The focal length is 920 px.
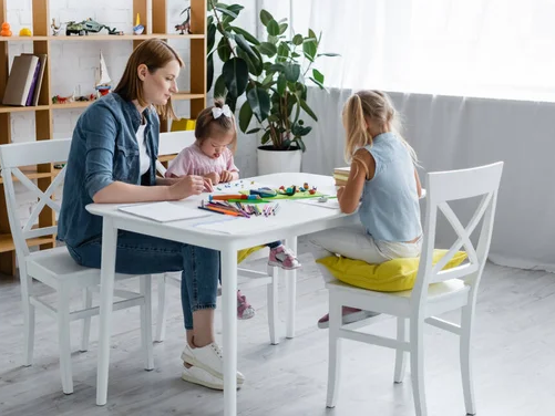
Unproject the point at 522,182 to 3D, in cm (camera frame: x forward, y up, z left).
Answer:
(468, 13, -124)

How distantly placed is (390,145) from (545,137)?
2.07 metres

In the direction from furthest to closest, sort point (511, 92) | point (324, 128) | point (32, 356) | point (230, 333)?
point (324, 128) → point (511, 92) → point (32, 356) → point (230, 333)

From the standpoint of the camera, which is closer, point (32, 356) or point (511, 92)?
point (32, 356)

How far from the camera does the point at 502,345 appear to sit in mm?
3469

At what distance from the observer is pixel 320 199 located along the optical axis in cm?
289

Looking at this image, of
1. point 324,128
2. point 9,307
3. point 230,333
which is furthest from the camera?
point 324,128

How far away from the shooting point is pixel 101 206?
2.74 m

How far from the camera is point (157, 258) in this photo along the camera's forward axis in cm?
289

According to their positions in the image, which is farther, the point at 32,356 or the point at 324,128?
the point at 324,128

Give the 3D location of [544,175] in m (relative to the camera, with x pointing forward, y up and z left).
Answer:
(4.60, 0.16, -1.33)

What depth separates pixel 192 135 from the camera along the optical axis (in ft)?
12.0

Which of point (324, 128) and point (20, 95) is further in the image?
point (324, 128)

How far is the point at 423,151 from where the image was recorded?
504cm

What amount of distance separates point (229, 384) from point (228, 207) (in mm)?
535

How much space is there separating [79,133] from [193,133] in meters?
0.83

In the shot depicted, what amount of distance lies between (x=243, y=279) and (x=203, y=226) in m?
0.83

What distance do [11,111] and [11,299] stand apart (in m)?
0.85

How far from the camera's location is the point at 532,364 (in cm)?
327

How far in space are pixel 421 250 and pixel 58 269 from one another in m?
1.17

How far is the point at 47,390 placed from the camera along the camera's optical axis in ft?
9.73

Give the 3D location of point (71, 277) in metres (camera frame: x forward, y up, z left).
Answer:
(2.87, -0.22, 0.65)

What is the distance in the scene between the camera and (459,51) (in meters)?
4.82
